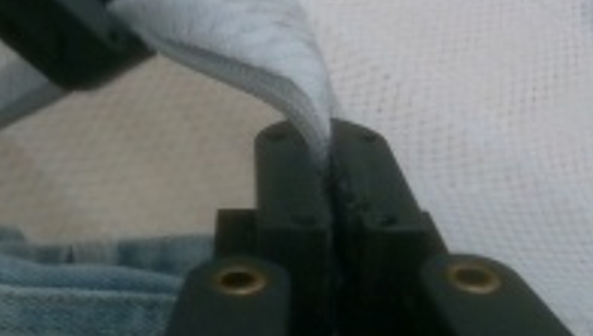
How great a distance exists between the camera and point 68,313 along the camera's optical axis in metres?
0.21

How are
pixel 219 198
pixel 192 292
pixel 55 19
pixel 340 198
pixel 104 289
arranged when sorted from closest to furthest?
pixel 192 292
pixel 340 198
pixel 55 19
pixel 104 289
pixel 219 198

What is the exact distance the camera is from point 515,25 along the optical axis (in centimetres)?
36.1

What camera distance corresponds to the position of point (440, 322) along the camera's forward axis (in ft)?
0.22

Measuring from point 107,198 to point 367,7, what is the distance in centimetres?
17.2

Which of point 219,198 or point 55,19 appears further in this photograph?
point 219,198

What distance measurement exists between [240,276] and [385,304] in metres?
0.02

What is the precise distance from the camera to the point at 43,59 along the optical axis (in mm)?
138

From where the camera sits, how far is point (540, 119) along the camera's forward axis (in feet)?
1.06

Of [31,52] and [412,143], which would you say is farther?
[412,143]

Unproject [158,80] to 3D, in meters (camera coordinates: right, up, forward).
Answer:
(-0.060, 0.038, 0.280)

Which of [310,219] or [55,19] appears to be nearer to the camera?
[310,219]

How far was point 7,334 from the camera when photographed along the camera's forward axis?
0.665 ft

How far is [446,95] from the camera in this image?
317mm

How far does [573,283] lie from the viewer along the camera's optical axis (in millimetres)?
276

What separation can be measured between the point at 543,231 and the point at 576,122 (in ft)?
0.24

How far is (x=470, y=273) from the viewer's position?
7.6 centimetres

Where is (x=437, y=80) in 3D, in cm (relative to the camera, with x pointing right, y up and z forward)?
(6.8, 4.3, 32.2)

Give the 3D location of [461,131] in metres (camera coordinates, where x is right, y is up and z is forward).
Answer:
(0.075, 0.017, 0.306)

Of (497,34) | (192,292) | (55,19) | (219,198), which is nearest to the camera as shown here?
(192,292)

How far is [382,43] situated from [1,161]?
186 mm

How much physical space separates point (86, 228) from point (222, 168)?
5.9cm
